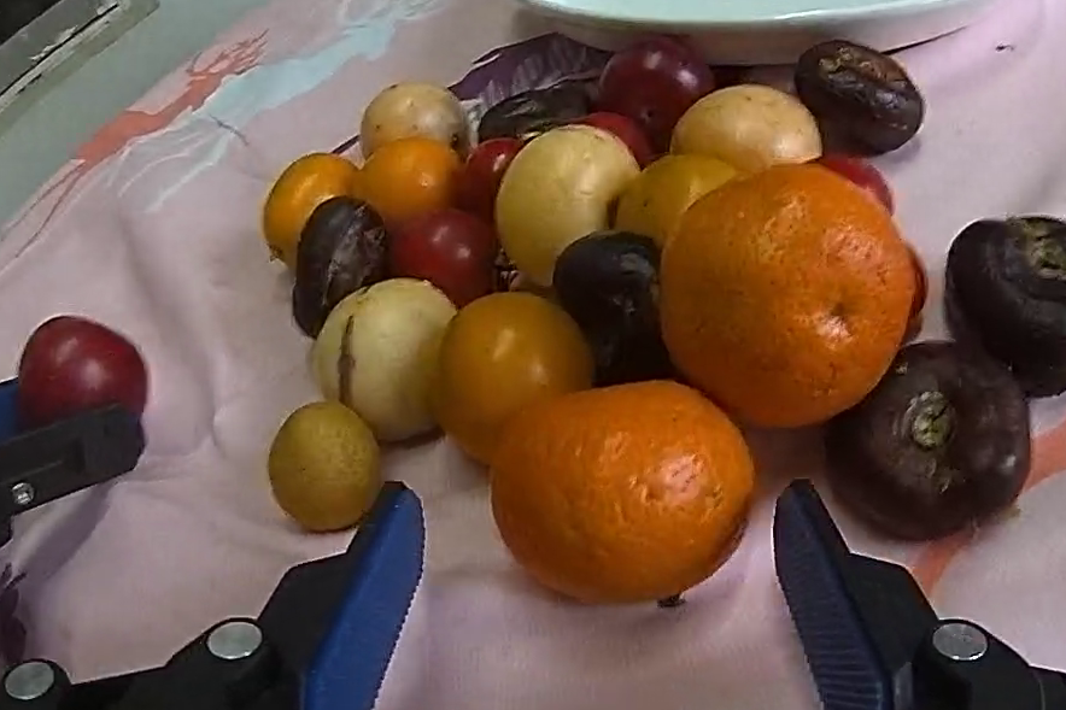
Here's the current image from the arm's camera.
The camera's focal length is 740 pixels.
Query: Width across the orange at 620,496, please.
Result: 4.5 cm.
